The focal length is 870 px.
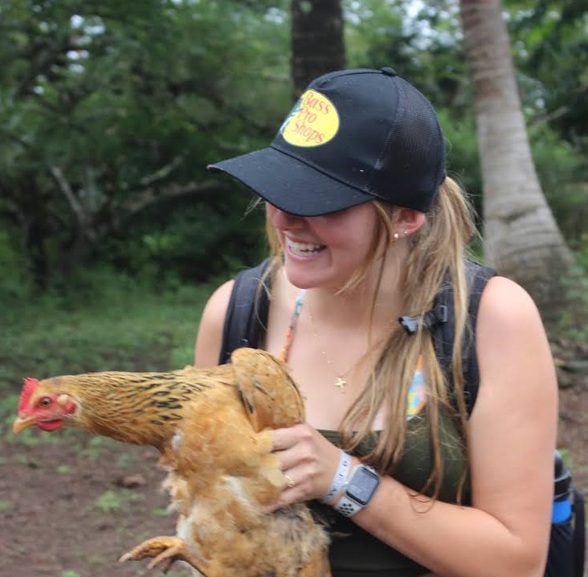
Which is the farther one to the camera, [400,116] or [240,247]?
[240,247]

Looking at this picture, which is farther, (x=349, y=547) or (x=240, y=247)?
(x=240, y=247)

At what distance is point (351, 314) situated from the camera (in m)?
2.26

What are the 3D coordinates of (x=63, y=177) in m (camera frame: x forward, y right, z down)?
(13.63, -3.62, -1.74)

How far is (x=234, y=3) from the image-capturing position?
9766 millimetres

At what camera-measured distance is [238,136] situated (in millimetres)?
13344

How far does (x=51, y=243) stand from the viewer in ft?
47.8

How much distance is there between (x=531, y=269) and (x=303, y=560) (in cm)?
575

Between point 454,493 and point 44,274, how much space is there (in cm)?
1336

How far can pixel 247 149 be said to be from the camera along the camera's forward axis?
12750 mm

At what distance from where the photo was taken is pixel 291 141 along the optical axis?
2078 mm

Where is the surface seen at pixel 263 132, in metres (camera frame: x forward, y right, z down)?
(13.20, -0.47, -2.36)

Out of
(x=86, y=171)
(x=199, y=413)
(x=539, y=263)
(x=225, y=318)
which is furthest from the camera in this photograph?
(x=86, y=171)

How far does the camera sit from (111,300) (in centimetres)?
1380

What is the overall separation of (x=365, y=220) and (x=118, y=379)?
2.23ft

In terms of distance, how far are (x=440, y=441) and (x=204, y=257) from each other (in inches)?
550

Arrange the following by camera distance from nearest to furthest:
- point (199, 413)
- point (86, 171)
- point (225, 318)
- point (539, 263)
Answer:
point (199, 413) < point (225, 318) < point (539, 263) < point (86, 171)

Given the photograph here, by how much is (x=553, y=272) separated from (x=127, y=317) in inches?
272

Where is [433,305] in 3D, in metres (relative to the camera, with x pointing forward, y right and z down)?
(2.11, 0.34, 0.04)

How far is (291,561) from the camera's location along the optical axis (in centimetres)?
193

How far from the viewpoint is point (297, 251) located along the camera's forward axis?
6.68ft

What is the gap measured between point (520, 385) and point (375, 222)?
498 mm

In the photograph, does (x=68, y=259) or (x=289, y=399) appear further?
(x=68, y=259)
